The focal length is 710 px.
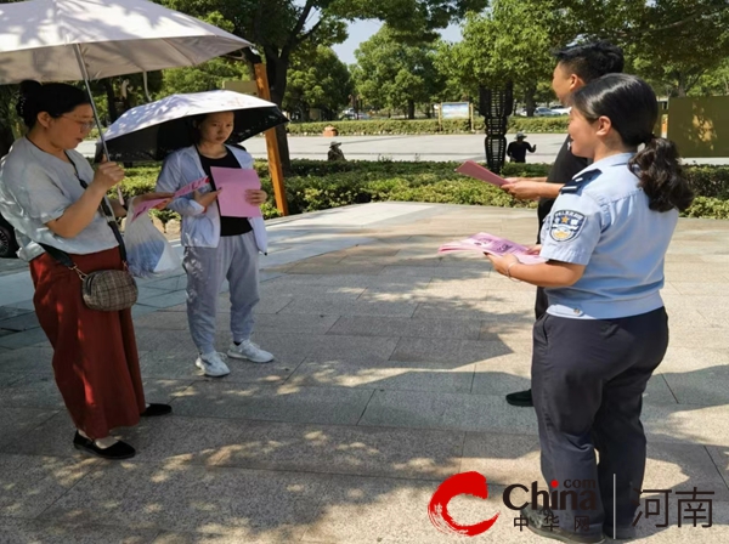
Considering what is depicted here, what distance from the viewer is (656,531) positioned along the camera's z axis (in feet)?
8.43

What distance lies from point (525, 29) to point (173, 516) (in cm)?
1104

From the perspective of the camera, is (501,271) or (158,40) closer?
(501,271)

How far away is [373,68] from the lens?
5472 centimetres

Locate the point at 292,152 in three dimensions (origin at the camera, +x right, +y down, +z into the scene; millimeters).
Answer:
(-3152, -5218, 31062)

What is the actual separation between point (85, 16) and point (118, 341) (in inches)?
55.9

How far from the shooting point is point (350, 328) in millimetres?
5188

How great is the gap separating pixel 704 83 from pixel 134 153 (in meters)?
56.2

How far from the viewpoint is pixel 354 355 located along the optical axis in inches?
181

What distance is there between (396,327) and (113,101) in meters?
20.3

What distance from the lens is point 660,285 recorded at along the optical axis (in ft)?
7.45

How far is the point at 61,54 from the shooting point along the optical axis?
375cm

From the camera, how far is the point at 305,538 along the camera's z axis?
2.59m

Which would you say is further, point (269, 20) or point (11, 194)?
point (269, 20)

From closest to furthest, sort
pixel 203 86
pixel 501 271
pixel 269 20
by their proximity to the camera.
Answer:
pixel 501 271, pixel 269 20, pixel 203 86

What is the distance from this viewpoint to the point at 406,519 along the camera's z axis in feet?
8.86

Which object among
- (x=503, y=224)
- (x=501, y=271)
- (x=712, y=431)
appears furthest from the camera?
(x=503, y=224)

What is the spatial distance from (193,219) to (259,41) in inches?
474

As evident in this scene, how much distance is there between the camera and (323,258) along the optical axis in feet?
25.7

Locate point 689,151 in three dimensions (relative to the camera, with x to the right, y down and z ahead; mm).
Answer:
(5913, -2200, 12961)

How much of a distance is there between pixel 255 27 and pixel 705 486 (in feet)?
44.6

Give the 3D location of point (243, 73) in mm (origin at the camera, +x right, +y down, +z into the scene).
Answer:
(-4691, -7708, 27641)

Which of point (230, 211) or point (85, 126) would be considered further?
point (230, 211)
